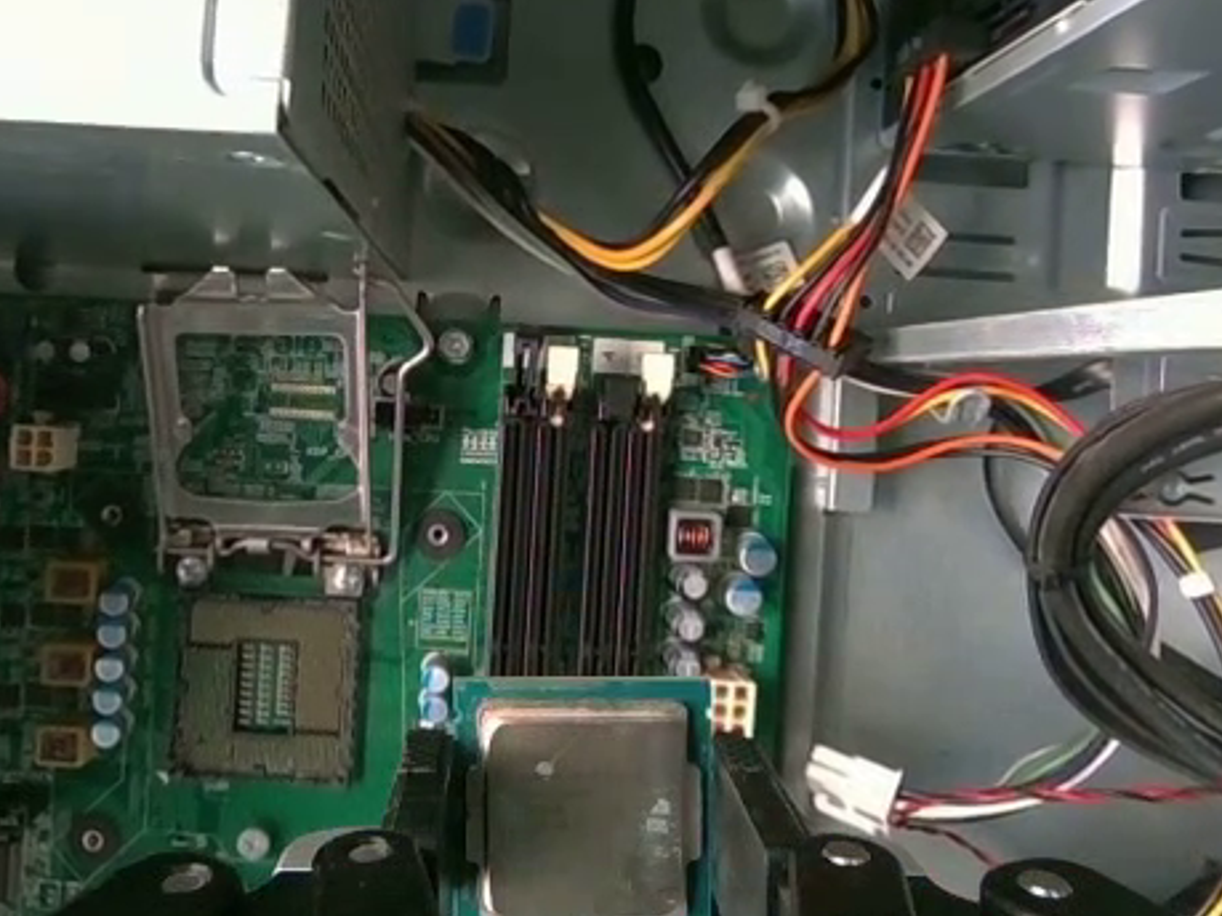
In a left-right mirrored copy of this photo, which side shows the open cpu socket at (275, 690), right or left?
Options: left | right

right

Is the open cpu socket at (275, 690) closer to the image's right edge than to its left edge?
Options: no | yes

no

